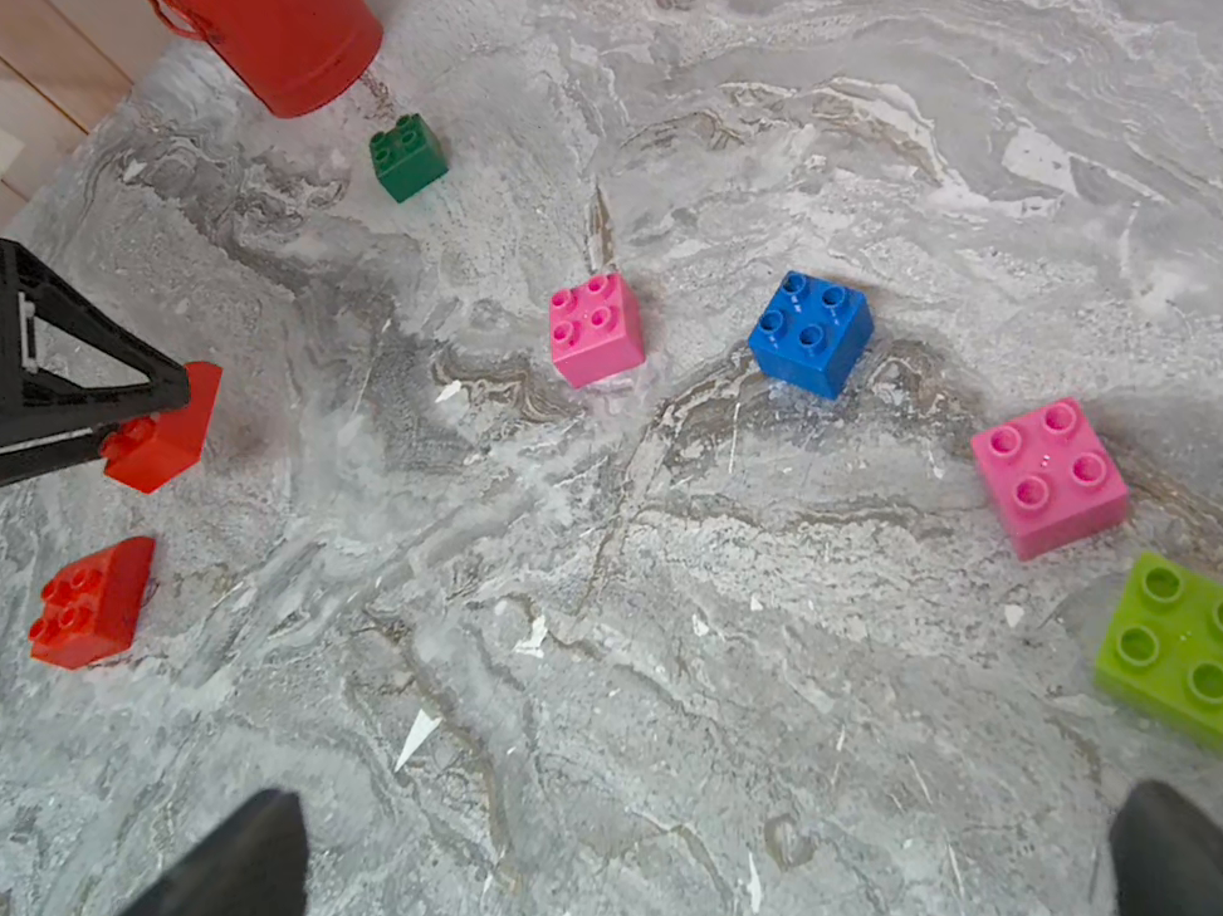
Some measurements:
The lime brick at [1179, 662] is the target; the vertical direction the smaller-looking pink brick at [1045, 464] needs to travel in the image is down.
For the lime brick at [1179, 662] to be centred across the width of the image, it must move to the left.
